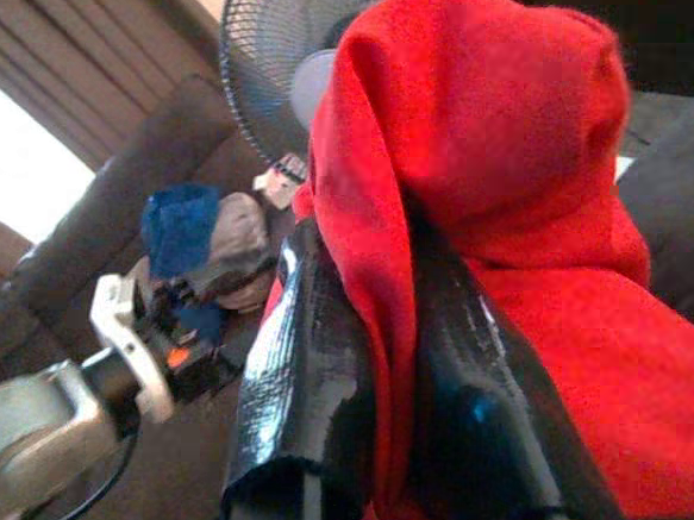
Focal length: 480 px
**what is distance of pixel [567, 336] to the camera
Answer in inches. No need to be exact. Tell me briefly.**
Looking through the camera, pixel [567, 336] is about 3 inches away.

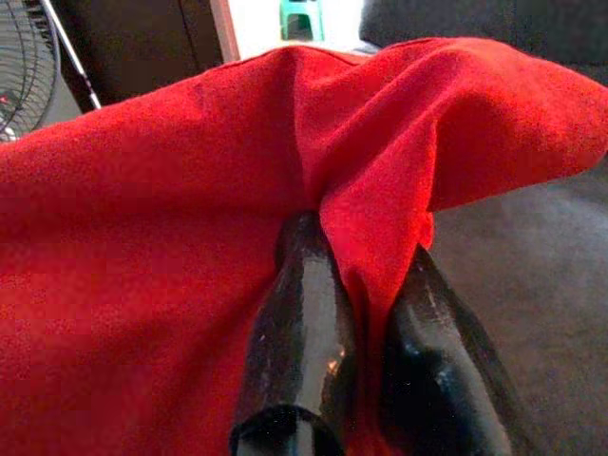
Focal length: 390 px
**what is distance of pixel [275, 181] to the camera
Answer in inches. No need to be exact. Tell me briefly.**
Looking through the camera, pixel [275, 181] is about 4 inches away.

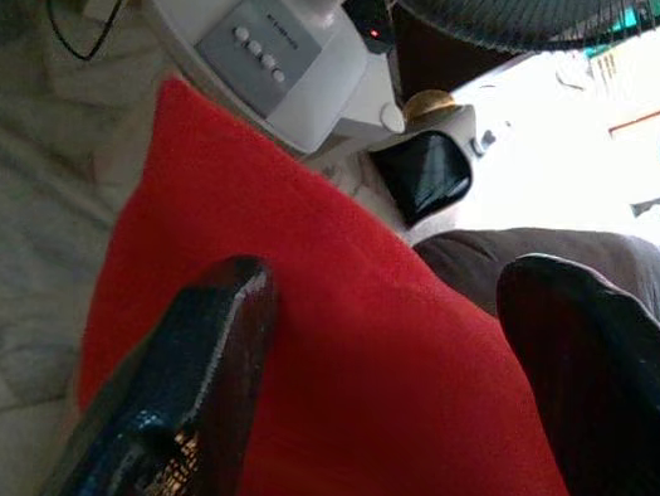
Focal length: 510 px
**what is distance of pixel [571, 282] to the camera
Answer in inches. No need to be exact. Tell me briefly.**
Looking through the camera, pixel [571, 282] is about 3 inches away.

